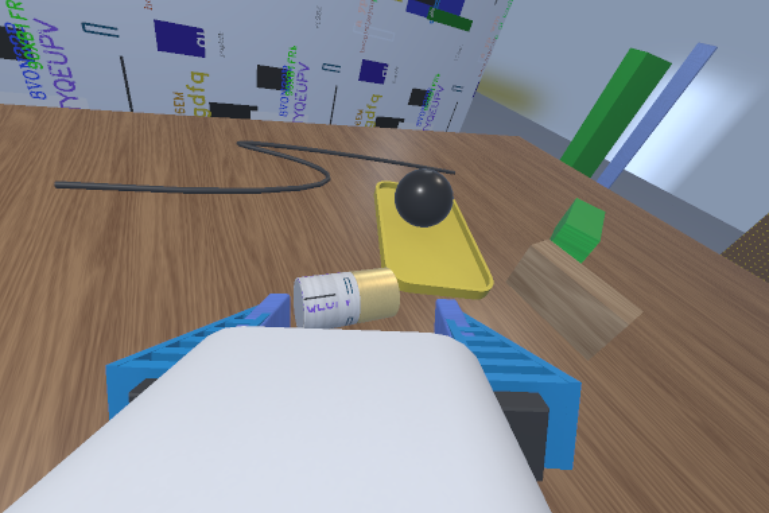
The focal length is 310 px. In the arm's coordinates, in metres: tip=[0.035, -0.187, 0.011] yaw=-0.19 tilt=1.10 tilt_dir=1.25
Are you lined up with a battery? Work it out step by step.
Battery: at (345, 298)
Going straight down, the gripper lands at: (334, 395)
Error right in the picture ≈ -0.005 m (as if seen from straight overhead; perspective puts the point's pixel right of the landing spot)
Error up in the picture ≈ 0.040 m
Picture right, in the arm's axes = (cos(yaw), sin(yaw)) = (cos(-0.19), sin(-0.19)) = (0.982, -0.189)
Picture up, in the arm's axes = (-sin(yaw), cos(yaw)) = (0.189, 0.982)
Move = error right × picture right + error up × picture up = -0.005 × (0.982, -0.189) + 0.040 × (0.189, 0.982) = (0.003, 0.040) m
New position = tip + move = (0.035, -0.187) + (0.003, 0.040) = (0.038, -0.147) m
Distance to move = √(0.003² + 0.040²) = 0.040 m
Lined up (within 0.02 m)? 0.040 ≥ 0.02, so no
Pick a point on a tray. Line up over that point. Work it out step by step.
Tray: at (430, 252)
Going straight down, the gripper lands at: (334, 395)
Error right in the picture ≈ 0.066 m
Error up in the picture ≈ 0.132 m
Picture right, in the arm's axes = (cos(yaw), sin(yaw)) = (cos(-0.19), sin(-0.19)) = (0.982, -0.189)
Picture up, in the arm's axes = (-sin(yaw), cos(yaw)) = (0.189, 0.982)
Move = error right × picture right + error up × picture up = 0.066 × (0.982, -0.189) + 0.132 × (0.189, 0.982) = (0.090, 0.117) m
New position = tip + move = (0.035, -0.187) + (0.090, 0.117) = (0.125, -0.070) m
Distance to move = √(0.090² + 0.117²) = 0.148 m
Lined up before moving (within 0.02 m)? 0.148 ≥ 0.02, so no
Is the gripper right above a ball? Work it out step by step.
Ball: at (423, 198)
Going straight down, the gripper lands at: (334, 395)
Error right in the picture ≈ 0.047 m
Error up in the picture ≈ 0.152 m
Picture right, in the arm's axes = (cos(yaw), sin(yaw)) = (cos(-0.19), sin(-0.19)) = (0.982, -0.189)
Picture up, in the arm's axes = (-sin(yaw), cos(yaw)) = (0.189, 0.982)
Move = error right × picture right + error up × picture up = 0.047 × (0.982, -0.189) + 0.152 × (0.189, 0.982) = (0.075, 0.140) m
New position = tip + move = (0.035, -0.187) + (0.075, 0.140) = (0.110, -0.047) m
Distance to move = √(0.075² + 0.140²) = 0.159 m
Lined up (within 0.02 m)? 0.159 ≥ 0.02, so no
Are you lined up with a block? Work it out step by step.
Block: at (571, 298)
Going straight down, the gripper lands at: (334, 395)
Error right in the picture ≈ 0.163 m
Error up in the picture ≈ 0.079 m
Picture right, in the arm's axes = (cos(yaw), sin(yaw)) = (cos(-0.19), sin(-0.19)) = (0.982, -0.189)
Picture up, in the arm's axes = (-sin(yaw), cos(yaw)) = (0.189, 0.982)
Move = error right × picture right + error up × picture up = 0.163 × (0.982, -0.189) + 0.079 × (0.189, 0.982) = (0.175, 0.047) m
New position = tip + move = (0.035, -0.187) + (0.175, 0.047) = (0.210, -0.140) m
Distance to move = √(0.175² + 0.047²) = 0.181 m
Lined up (within 0.02 m)? 0.181 ≥ 0.02, so no
